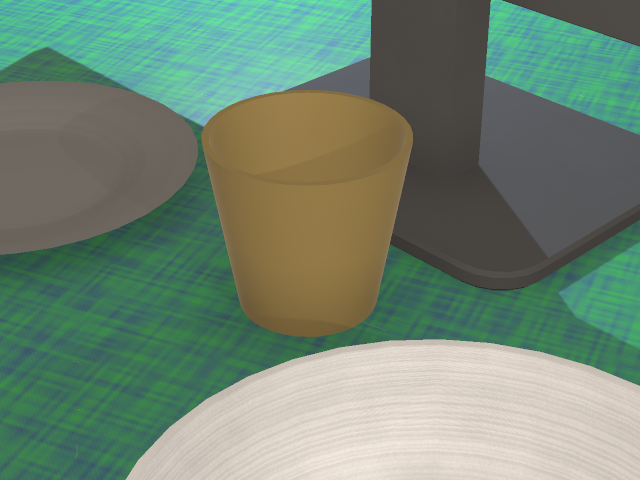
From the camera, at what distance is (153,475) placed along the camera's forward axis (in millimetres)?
366

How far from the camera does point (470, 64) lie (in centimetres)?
61.1

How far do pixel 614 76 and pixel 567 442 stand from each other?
407 millimetres

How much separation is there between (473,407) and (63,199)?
287 mm

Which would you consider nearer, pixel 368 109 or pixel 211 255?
pixel 368 109

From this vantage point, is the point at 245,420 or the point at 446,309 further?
the point at 446,309

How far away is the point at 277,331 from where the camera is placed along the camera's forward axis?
21.22 inches

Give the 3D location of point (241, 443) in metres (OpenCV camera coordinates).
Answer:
(-0.025, 0.064, 0.398)

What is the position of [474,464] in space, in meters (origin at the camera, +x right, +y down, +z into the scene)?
(0.051, 0.075, 0.419)

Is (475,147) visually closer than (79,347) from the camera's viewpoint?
No

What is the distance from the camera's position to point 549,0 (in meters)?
0.58

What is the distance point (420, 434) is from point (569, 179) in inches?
9.95

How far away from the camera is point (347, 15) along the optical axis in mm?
853

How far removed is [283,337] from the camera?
1.761ft

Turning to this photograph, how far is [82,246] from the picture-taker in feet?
1.97

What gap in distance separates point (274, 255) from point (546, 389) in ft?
0.47

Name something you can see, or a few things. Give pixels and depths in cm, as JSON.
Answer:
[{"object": "cup", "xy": [307, 229], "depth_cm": 49.8}]

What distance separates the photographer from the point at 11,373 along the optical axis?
1.691 feet
